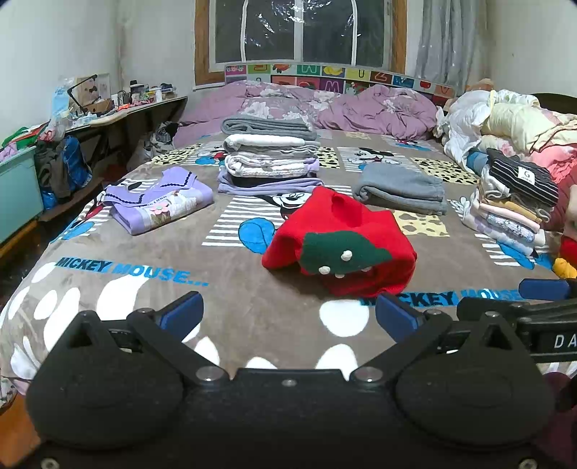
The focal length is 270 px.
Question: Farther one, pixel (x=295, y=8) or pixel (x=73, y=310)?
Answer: Pixel (x=295, y=8)

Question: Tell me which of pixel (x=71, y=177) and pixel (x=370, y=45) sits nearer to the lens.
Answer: Pixel (x=71, y=177)

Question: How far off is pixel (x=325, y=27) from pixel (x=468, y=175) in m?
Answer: 1.36 m

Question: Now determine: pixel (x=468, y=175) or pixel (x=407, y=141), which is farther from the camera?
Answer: Pixel (x=407, y=141)

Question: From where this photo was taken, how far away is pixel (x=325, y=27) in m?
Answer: 1.42 m

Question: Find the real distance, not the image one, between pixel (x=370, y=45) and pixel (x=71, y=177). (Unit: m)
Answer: 1.97 m

